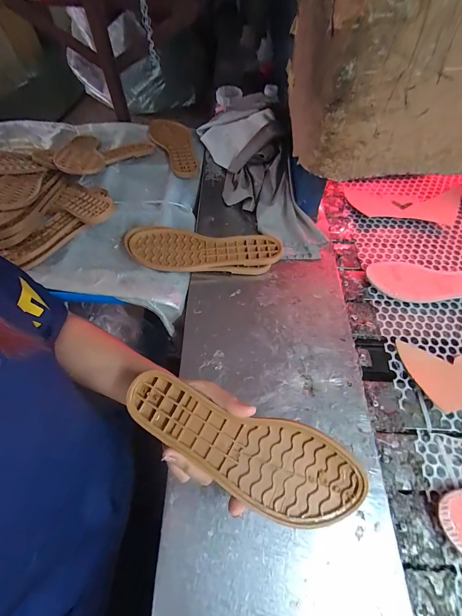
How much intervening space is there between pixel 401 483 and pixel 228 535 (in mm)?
210

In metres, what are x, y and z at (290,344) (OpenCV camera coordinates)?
(0.082, 0.050, 0.398)

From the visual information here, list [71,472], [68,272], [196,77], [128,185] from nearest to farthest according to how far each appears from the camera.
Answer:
[71,472], [68,272], [128,185], [196,77]

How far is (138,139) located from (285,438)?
0.689 meters

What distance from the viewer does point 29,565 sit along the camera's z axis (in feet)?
0.703

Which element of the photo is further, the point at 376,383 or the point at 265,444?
the point at 376,383

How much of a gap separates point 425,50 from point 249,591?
55.9 cm

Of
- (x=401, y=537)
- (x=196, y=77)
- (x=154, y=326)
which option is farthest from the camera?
(x=196, y=77)

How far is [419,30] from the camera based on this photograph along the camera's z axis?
0.978 feet

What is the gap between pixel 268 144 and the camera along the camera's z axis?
0.563 meters

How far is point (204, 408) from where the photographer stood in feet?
0.946

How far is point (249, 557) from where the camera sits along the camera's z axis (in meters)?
0.280

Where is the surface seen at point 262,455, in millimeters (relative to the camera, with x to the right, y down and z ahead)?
(30, 141, 275)

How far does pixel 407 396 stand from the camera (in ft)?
1.274

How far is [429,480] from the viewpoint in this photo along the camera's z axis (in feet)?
1.108

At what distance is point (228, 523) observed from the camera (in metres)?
0.294

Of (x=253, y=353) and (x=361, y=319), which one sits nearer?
(x=253, y=353)

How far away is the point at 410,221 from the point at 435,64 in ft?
0.953

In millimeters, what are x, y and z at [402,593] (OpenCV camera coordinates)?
(161, 268, 270)

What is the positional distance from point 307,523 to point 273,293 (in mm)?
283

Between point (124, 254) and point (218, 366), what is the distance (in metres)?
0.265

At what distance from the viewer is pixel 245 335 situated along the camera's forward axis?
40.6cm
